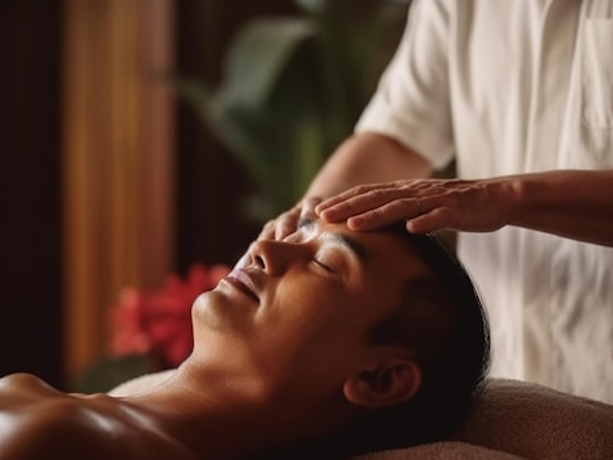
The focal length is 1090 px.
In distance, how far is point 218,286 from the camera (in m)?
1.36

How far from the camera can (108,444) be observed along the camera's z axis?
1.08m

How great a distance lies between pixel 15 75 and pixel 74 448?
7.65ft

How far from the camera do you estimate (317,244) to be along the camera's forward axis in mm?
1363

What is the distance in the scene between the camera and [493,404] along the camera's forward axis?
4.44 feet

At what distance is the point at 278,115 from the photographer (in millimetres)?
2636

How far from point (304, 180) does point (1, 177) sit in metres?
1.01

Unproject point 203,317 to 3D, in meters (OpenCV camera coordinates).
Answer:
(-0.12, 0.11, 1.31)

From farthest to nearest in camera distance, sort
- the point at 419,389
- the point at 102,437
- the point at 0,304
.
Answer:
the point at 0,304
the point at 419,389
the point at 102,437

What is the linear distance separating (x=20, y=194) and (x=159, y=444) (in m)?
2.24

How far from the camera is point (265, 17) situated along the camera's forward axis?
329 centimetres

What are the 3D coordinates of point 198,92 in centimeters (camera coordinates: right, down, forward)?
(-28, -36, 285)

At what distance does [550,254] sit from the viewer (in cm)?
163

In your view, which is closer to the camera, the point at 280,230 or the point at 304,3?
the point at 280,230

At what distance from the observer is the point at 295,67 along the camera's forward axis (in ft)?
8.68

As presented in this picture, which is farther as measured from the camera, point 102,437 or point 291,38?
point 291,38

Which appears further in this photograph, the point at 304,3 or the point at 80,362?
the point at 80,362

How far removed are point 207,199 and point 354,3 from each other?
93cm

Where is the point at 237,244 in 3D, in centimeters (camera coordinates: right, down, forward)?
(-21, 4, 336)

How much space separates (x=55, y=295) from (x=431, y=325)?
221cm

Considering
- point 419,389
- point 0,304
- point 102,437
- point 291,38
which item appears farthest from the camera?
point 0,304

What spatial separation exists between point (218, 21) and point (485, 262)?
5.76 ft

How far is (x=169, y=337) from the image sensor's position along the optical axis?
245cm
